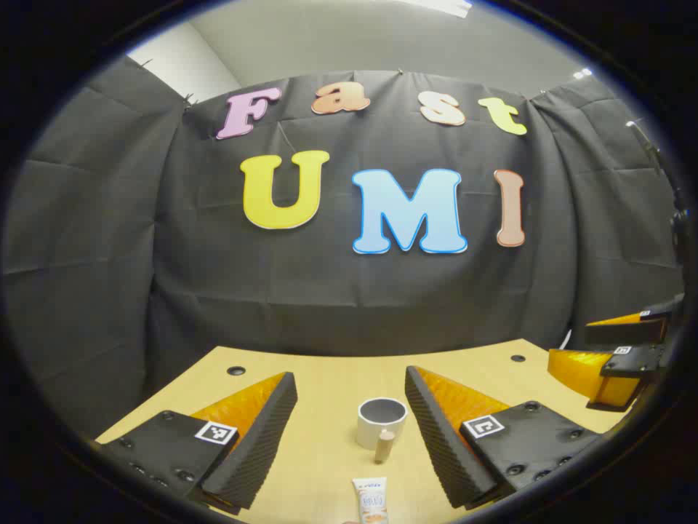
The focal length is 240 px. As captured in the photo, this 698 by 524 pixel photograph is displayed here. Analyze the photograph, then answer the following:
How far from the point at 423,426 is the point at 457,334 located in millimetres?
676

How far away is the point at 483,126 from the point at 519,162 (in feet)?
0.68

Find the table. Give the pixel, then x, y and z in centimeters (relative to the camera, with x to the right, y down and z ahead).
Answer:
(332, 379), at (-4.2, 35.0, 54.0)

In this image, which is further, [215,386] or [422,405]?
[215,386]

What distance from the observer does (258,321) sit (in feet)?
2.19

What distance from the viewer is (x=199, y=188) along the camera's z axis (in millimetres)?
680

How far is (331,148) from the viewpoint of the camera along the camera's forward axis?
0.67 meters

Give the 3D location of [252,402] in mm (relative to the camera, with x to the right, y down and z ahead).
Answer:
(-49, 81, 91)

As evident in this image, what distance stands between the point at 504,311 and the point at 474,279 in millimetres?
193

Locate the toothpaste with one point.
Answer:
(369, 501)

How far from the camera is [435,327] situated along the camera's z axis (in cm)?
66.2

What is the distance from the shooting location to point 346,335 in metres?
0.66

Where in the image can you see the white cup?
(382,422)

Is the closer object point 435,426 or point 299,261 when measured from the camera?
point 435,426

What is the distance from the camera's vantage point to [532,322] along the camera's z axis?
648 mm

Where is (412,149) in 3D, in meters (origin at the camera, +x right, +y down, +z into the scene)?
(0.208, -0.417, 0.658)

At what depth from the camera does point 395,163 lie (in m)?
0.66

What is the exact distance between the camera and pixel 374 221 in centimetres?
66.6

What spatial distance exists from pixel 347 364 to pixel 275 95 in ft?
3.76

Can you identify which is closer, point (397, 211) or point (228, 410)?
point (228, 410)
